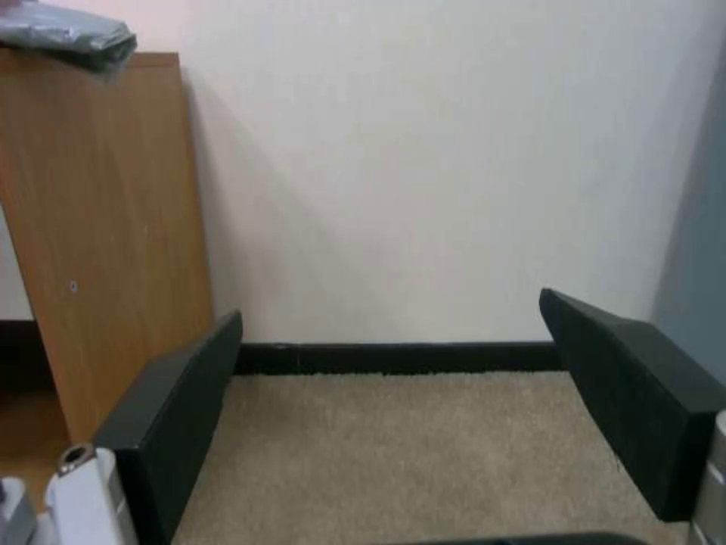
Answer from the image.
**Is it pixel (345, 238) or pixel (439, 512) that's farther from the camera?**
It would be pixel (345, 238).

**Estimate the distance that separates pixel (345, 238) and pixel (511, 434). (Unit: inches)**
That's roughly 15.4 inches.

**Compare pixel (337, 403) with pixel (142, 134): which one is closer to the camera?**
Pixel (142, 134) is in front.

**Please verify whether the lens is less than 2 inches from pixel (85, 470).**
No

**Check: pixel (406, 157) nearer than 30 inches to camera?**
Yes

